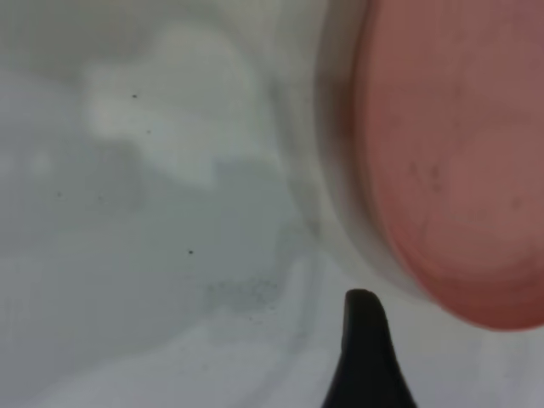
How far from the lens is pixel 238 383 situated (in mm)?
203

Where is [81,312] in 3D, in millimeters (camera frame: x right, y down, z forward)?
(-64, 33, 170)

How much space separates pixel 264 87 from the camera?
0.184 meters

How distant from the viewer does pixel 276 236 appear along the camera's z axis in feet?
0.651

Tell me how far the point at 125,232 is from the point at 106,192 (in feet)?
0.048

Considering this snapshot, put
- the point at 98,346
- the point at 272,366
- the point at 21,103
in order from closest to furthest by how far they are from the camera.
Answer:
the point at 21,103 < the point at 98,346 < the point at 272,366

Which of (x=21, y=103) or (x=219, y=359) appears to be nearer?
(x=21, y=103)

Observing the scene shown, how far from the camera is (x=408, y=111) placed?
0.209 m

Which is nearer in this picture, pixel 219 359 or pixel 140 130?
pixel 140 130

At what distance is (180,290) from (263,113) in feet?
0.228

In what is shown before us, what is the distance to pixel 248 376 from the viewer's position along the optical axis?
205mm

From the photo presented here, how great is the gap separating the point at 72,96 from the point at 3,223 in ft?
0.140

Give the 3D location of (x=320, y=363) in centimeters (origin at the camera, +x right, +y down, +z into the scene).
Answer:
(1.8, 6.5, 22.0)

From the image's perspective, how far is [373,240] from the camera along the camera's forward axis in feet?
0.723

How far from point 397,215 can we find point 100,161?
119 mm

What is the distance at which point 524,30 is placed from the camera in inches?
9.12

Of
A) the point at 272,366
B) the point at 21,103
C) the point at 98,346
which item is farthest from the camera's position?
the point at 272,366

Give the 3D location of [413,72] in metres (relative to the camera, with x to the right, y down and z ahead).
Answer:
(0.053, -0.054, 0.206)

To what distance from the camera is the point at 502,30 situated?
226mm

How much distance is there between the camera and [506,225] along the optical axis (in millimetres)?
251

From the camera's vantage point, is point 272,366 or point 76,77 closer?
point 76,77

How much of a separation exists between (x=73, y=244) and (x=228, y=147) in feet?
0.196
